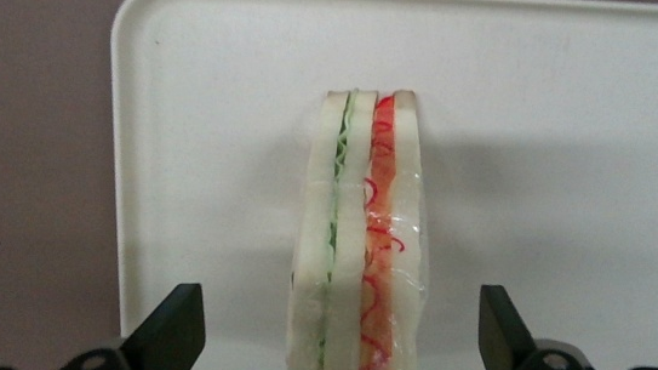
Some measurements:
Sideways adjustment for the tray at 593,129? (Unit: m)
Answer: 0.127 to the right
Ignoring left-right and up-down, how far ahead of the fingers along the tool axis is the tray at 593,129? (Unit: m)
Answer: 0.096
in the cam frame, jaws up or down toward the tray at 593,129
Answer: up
